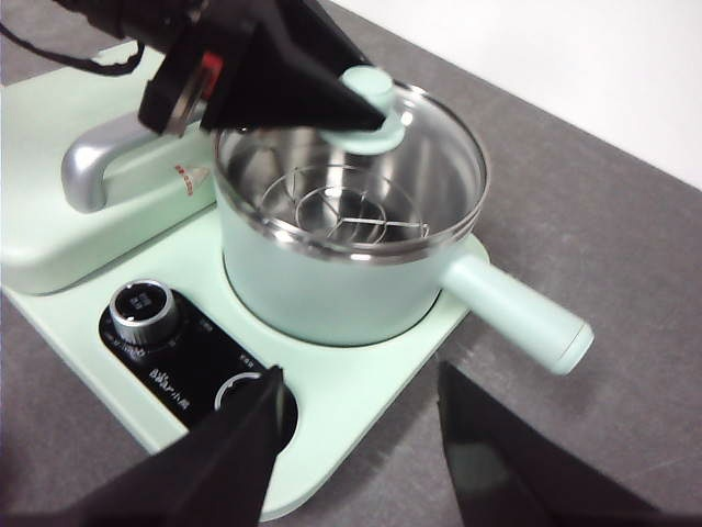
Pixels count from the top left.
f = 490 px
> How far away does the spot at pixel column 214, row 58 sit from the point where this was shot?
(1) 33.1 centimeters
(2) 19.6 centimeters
2
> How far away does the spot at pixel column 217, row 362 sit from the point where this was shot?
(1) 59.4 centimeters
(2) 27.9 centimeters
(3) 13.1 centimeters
2
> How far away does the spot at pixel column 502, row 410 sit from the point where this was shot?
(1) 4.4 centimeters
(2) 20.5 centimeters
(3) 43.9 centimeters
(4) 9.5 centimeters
4
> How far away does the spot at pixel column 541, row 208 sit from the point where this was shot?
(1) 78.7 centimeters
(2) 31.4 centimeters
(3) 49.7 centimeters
3
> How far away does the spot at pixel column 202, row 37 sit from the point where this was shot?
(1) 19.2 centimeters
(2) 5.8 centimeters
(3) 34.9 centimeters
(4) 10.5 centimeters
1
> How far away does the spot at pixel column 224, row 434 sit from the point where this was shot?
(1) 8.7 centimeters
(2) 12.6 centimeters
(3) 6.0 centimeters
1
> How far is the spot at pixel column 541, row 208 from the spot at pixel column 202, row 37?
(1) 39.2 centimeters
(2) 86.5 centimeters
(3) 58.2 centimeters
1
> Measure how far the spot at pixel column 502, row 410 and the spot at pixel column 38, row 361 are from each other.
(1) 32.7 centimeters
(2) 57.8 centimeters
1
